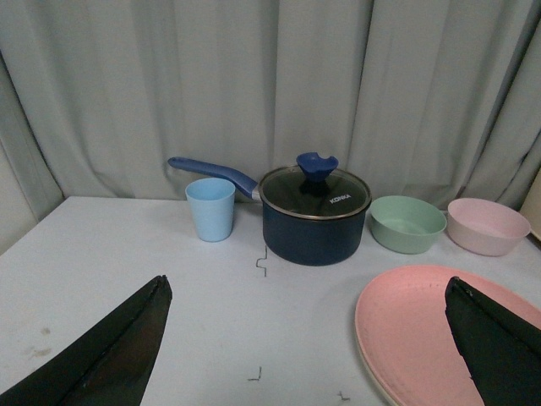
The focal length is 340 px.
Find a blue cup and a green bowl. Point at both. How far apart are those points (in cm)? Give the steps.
Blue cup: at (209, 219), depth ≈ 51.7 cm
Green bowl: at (407, 224), depth ≈ 59.9 cm
Difference in the image plane ≈ 33.7 cm
Depth difference = 59.9 - 51.7 = 8.2 cm
Distance = sqrt(difference in the image plane^2 + depth difference^2) = sqrt(33.7^2 + 8.2^2) = 34.7 cm
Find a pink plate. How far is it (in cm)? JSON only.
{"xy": [414, 361], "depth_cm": 35.9}
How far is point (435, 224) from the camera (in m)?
0.553
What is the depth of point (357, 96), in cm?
51.4
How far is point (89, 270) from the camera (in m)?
0.492
